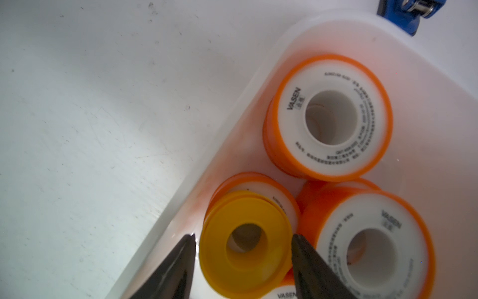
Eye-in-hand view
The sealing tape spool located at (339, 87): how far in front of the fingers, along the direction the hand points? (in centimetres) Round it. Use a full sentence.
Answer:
Counting only the direction the gripper points, the sealing tape spool located at (339, 87) is ahead of the jaw tips by 4 centimetres.
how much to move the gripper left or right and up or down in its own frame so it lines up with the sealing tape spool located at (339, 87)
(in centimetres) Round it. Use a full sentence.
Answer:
Aligning the claw with the sealing tape spool located at (339, 87) in the gripper frame takes 6 centimetres right and 7 centimetres up.
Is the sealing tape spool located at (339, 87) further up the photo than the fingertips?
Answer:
Yes.
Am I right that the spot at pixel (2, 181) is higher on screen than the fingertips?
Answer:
Yes.
